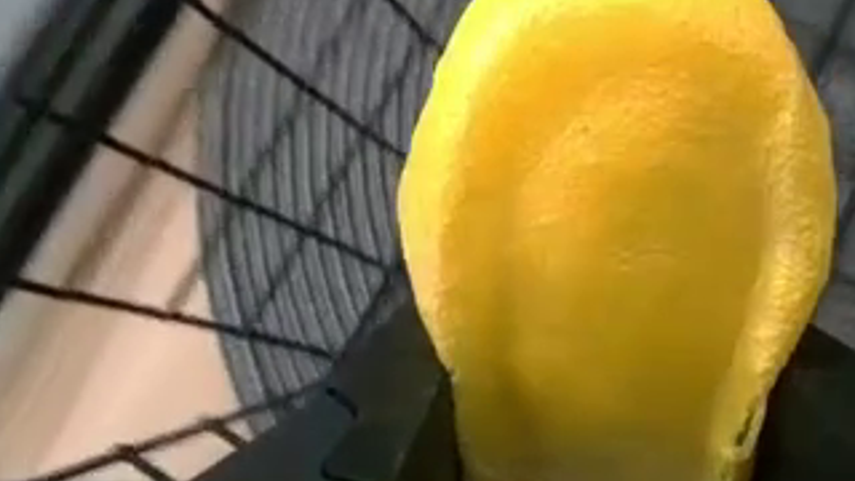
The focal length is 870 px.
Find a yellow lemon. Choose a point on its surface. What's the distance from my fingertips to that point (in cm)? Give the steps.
Where the fingertips would meet: at (604, 321), depth: about 11.0 cm
Yellow lemon: at (615, 180), depth: about 7.8 cm
Ahead = object depth - fingertip depth = 7.8 - 11.0 = -3.2 cm
Right of the fingertips: about -0.2 cm
Down from the fingertips: about -1.8 cm
Straight-line distance = sqrt(ahead^2 + right^2 + down^2) = sqrt((-3.2)^2 + (-0.2)^2 + (-1.8)^2) = 3.7 cm
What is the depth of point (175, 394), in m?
0.244
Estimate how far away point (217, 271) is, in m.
0.250
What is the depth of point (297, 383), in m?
0.240
